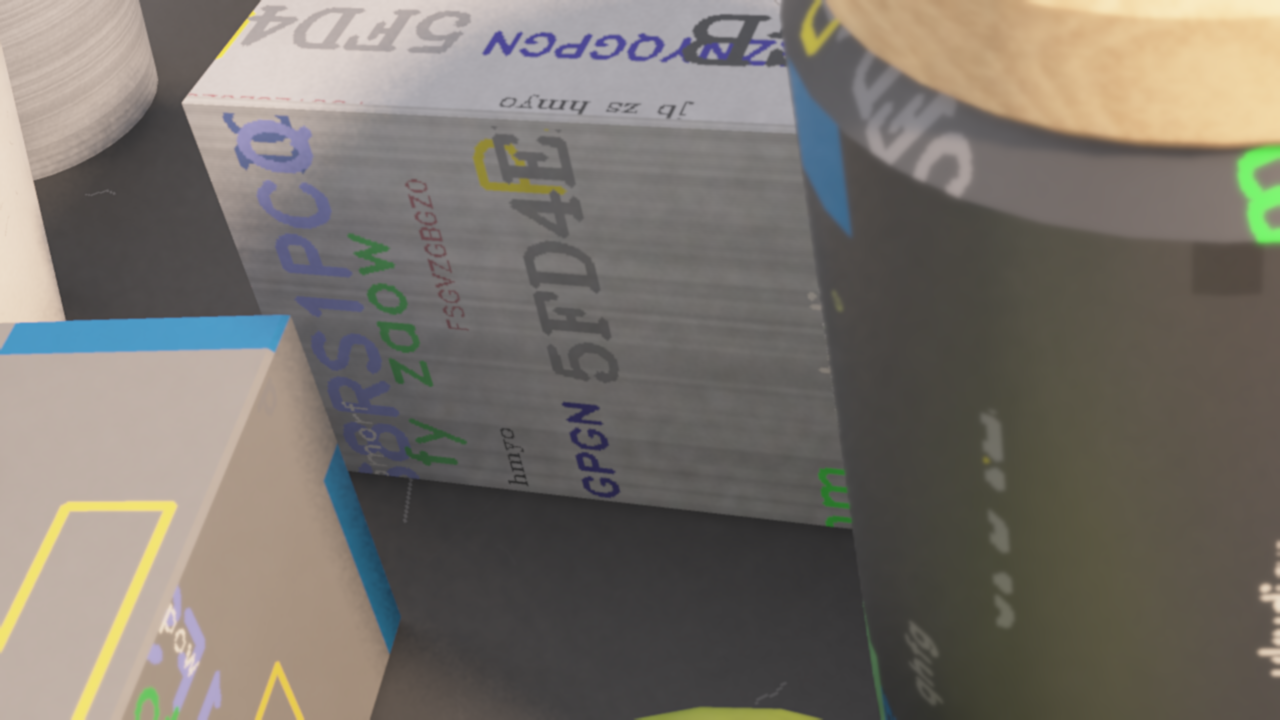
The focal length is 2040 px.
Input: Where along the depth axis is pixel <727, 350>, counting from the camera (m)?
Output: roughly 0.297 m
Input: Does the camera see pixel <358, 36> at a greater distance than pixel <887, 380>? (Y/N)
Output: Y
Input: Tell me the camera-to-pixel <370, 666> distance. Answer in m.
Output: roughly 0.303 m
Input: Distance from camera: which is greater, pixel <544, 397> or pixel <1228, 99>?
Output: pixel <544, 397>
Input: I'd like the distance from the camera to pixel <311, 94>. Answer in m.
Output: roughly 0.291 m
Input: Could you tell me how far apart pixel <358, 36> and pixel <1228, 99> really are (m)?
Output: roughly 0.175 m
